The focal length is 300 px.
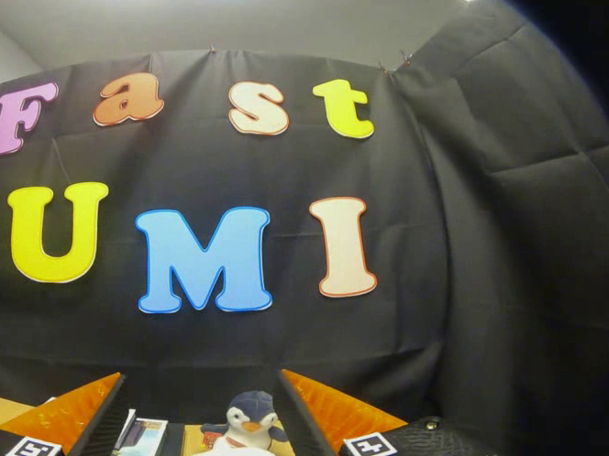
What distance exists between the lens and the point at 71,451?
1.73 inches

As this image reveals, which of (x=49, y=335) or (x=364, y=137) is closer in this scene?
(x=49, y=335)

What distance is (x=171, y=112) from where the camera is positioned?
2.648 ft

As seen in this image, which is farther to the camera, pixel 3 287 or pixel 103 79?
pixel 103 79

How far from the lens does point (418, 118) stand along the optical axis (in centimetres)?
101.5

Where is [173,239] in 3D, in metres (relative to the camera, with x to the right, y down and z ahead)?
(-0.334, 0.031, 0.721)

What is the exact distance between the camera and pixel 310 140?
2.981 feet

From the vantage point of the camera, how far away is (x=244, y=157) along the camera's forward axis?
0.833m

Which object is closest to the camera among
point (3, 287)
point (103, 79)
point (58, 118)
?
point (3, 287)

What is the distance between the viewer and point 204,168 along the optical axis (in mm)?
791

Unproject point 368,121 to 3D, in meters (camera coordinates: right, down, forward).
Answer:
(0.248, -0.421, 0.989)

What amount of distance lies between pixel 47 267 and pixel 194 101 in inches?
29.08

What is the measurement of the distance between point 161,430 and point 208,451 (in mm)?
153

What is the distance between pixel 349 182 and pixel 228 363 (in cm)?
67.9

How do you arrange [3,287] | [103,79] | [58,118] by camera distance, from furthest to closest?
[103,79], [58,118], [3,287]

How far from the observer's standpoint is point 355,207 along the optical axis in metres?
0.888

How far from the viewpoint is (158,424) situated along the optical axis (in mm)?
473

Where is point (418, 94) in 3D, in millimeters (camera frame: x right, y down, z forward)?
(482, -572, 988)

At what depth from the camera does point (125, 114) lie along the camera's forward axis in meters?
0.767

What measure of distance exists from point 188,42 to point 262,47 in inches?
17.13

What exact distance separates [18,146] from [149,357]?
90.9 cm

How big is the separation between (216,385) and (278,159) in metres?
0.744

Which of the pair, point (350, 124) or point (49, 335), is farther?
point (350, 124)
